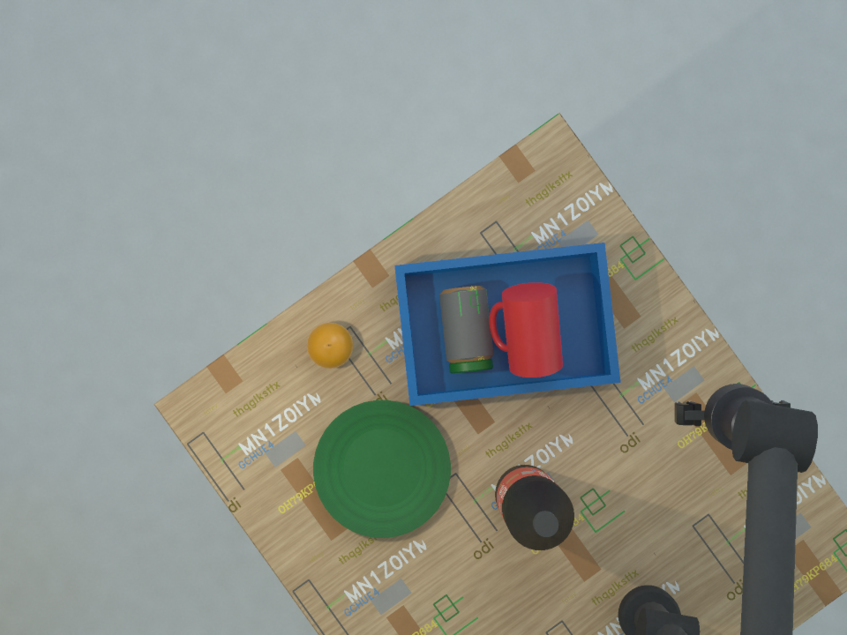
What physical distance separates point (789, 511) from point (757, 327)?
4.514 feet

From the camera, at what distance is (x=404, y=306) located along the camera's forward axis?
5.656 ft

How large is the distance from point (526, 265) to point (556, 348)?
0.17m

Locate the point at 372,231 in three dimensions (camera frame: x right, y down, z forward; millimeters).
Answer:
(-108, -183, 2585)

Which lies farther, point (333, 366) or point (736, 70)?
point (736, 70)

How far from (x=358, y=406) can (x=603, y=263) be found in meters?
0.41

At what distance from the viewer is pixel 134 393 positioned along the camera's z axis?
8.449 feet

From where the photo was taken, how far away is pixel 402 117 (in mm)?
2591

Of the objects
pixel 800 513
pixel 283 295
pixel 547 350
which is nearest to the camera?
pixel 547 350

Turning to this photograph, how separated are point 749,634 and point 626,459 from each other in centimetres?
59.1

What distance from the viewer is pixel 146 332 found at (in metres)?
2.58

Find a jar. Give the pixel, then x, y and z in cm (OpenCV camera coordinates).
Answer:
(467,329), at (6.2, 1.7, 172.6)

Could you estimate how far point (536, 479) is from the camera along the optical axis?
5.213 feet

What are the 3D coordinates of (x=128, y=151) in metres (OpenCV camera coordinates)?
(-0.628, -0.354, 2.589)

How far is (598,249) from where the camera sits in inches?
67.97

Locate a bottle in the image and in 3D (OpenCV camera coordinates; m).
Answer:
[534, 507], at (0.138, 0.237, 1.515)

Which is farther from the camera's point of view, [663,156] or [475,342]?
[663,156]

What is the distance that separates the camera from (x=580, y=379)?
1.72 meters

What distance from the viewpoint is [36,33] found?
259.5 cm
